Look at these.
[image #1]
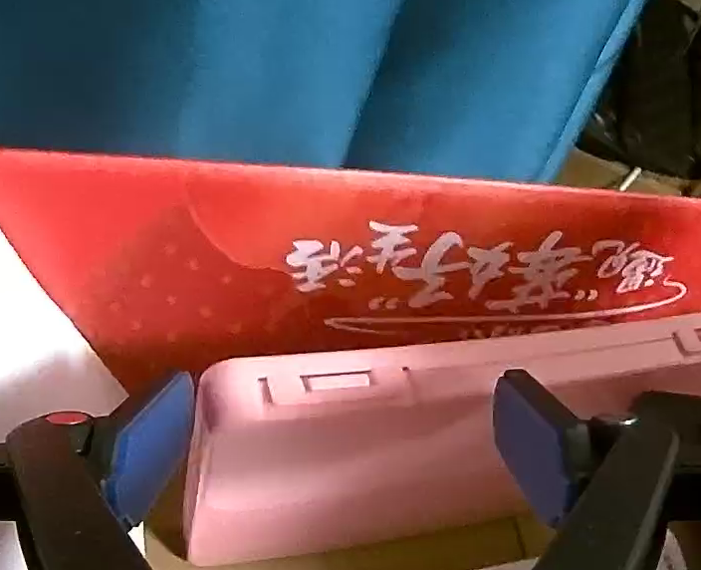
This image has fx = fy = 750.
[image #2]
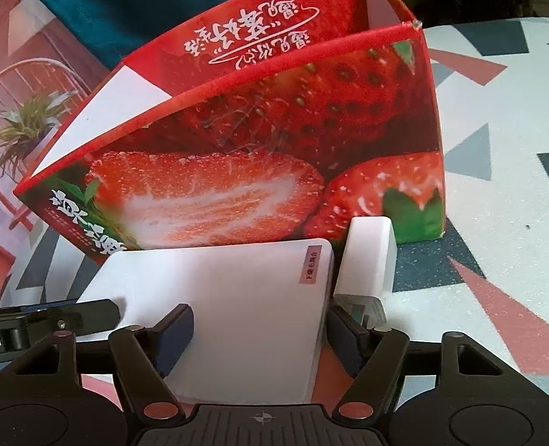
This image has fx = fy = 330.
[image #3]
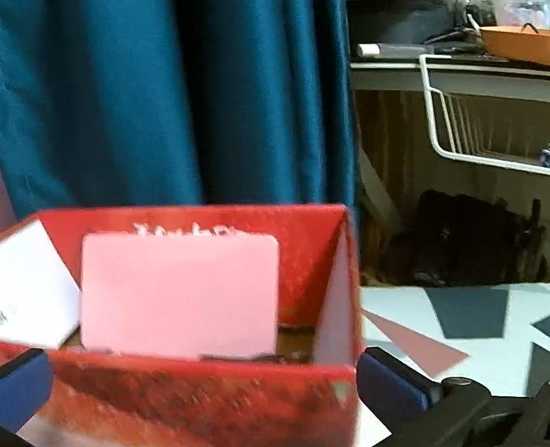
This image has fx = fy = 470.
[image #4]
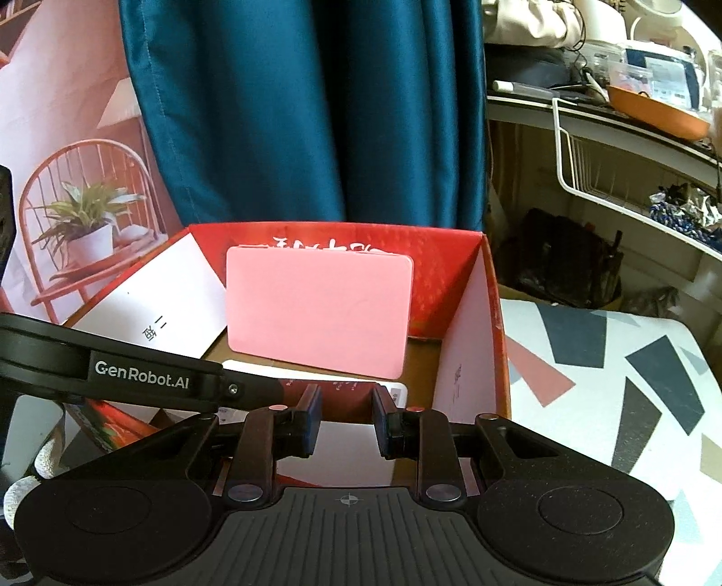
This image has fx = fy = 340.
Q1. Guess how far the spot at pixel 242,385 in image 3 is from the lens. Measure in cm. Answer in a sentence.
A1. The camera sees the spot at pixel 242,385 in image 3 at a depth of 18.7 cm.

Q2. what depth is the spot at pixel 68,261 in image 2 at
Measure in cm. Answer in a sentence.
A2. The spot at pixel 68,261 in image 2 is at a depth of 35.9 cm.

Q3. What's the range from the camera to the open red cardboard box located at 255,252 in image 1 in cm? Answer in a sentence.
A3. From where the picture was taken, the open red cardboard box located at 255,252 in image 1 is about 20.5 cm away.

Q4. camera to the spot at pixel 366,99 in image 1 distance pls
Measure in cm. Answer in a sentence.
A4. The spot at pixel 366,99 in image 1 lies at roughly 33.3 cm from the camera.

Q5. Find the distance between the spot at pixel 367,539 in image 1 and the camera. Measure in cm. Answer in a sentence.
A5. Seen from the camera, the spot at pixel 367,539 in image 1 lies at a depth of 24.4 cm.

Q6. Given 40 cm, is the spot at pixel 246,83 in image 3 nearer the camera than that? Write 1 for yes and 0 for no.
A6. 0

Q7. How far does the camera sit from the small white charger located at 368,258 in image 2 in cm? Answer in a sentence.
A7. The distance between the lens and the small white charger located at 368,258 in image 2 is 15.6 cm.

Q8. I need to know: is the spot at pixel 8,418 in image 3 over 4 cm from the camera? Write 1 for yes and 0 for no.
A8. 1

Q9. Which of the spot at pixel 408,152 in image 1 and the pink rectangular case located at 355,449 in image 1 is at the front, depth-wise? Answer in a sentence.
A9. In the depth comparison of the spot at pixel 408,152 in image 1 and the pink rectangular case located at 355,449 in image 1, the closer one is the pink rectangular case located at 355,449 in image 1.

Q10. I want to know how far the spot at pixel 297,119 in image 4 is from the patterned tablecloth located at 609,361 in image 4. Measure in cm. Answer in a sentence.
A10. The direct distance between the spot at pixel 297,119 in image 4 and the patterned tablecloth located at 609,361 in image 4 works out to 42.8 cm.

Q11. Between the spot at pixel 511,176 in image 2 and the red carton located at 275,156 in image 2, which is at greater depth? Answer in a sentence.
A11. Given the spot at pixel 511,176 in image 2 and the red carton located at 275,156 in image 2, the farther one from the lens is the spot at pixel 511,176 in image 2.

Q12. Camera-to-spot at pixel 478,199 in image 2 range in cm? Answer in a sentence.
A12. The spot at pixel 478,199 in image 2 appears at a camera distance of 18.4 cm.

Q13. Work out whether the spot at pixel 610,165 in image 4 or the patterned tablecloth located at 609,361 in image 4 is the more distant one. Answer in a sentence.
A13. Of the pair the spot at pixel 610,165 in image 4 and the patterned tablecloth located at 609,361 in image 4, the one farther out is the spot at pixel 610,165 in image 4.

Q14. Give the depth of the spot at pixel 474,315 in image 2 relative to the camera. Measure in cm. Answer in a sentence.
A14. The range from the camera to the spot at pixel 474,315 in image 2 is 14.6 cm.

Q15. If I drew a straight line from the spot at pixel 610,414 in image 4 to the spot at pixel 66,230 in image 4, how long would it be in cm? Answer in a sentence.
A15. distance from the spot at pixel 610,414 in image 4 to the spot at pixel 66,230 in image 4 is roughly 111.0 cm

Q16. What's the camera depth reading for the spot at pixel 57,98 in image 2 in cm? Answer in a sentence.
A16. Seen from the camera, the spot at pixel 57,98 in image 2 lies at a depth of 74.8 cm.

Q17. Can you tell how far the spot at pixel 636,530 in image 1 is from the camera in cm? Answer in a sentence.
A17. Judging by eye, the spot at pixel 636,530 in image 1 is 7.4 cm from the camera.

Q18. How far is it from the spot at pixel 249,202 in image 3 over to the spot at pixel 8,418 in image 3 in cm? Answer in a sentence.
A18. The spot at pixel 249,202 in image 3 and the spot at pixel 8,418 in image 3 sit about 44.4 cm from each other.

